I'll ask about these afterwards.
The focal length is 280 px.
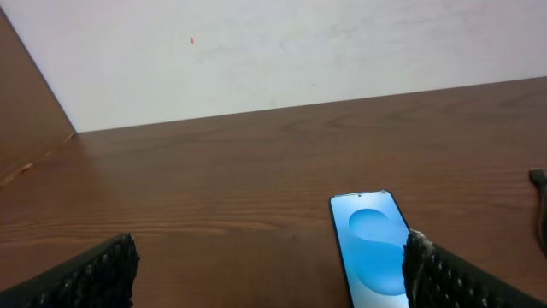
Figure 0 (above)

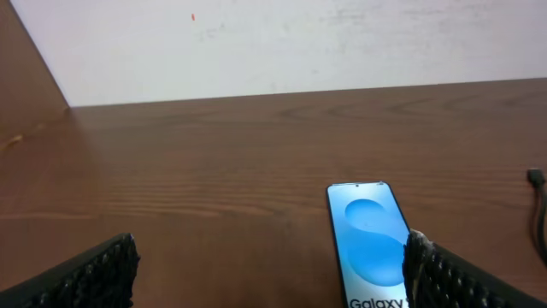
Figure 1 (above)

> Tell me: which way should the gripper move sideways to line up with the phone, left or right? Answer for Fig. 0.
right
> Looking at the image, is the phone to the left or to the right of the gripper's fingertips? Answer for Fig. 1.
right
